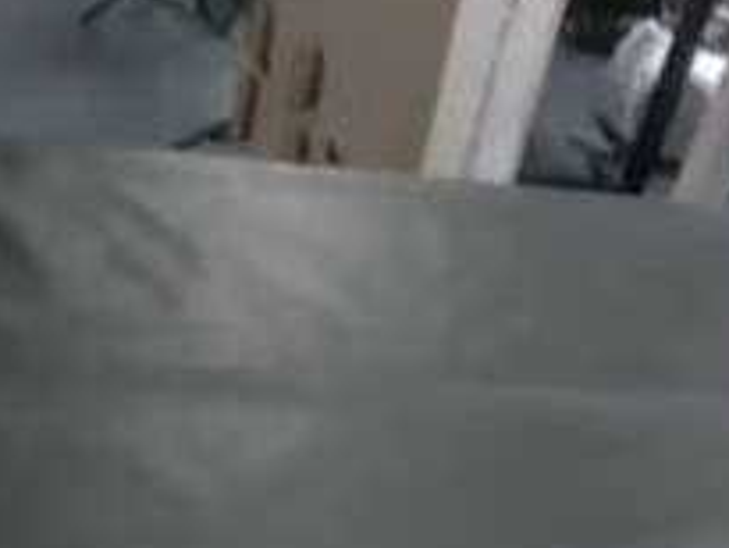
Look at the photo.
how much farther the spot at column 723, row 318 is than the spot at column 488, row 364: 0.086 m
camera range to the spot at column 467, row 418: 0.430 m
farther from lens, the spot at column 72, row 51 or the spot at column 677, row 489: The spot at column 72, row 51
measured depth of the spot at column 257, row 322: 0.453 m
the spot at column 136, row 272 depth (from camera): 0.464 m
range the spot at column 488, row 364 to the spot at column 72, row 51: 2.856 m
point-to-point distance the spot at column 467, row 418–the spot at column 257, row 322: 0.086 m
